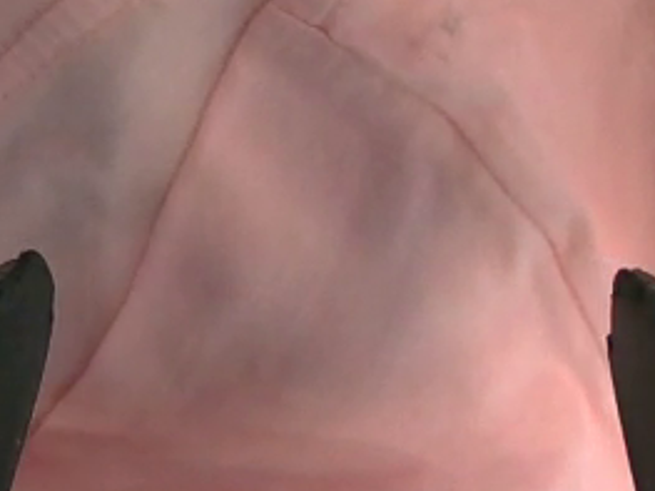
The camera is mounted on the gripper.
1. Is point (457,223) nearer to the point the photo was taken from than point (88,175)? (Y/N)
N.
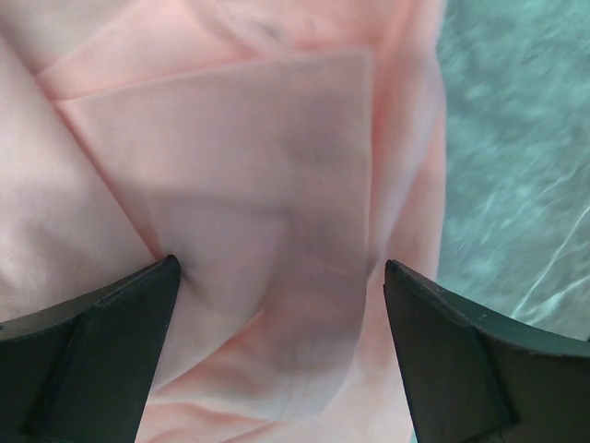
2. Is point (454,375) nearer to the point the photo was taken from than point (32,139)? (Y/N)
Y.
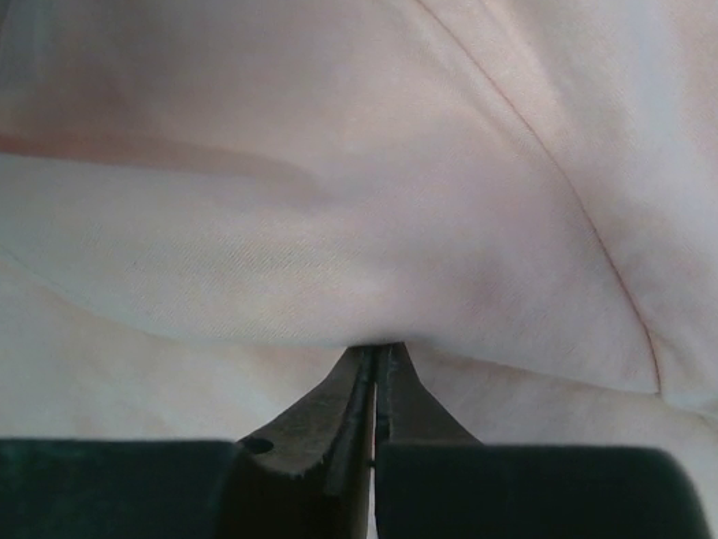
3. Is point (647,252) nearer to the point the photo was taken from than point (261,422)? (Y/N)
Y.
